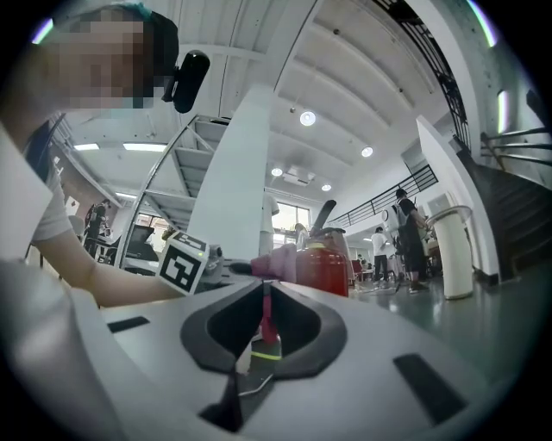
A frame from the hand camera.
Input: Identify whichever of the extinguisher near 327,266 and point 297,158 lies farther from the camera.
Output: Point 297,158.
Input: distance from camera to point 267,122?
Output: 79 cm.
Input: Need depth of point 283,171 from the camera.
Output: 661 cm.
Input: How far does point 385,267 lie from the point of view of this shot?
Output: 295 cm.
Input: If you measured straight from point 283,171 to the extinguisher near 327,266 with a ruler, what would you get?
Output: 693 cm.
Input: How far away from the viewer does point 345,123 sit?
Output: 452 cm.
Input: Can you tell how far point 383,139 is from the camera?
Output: 471 cm.
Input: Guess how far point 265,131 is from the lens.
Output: 74 cm.
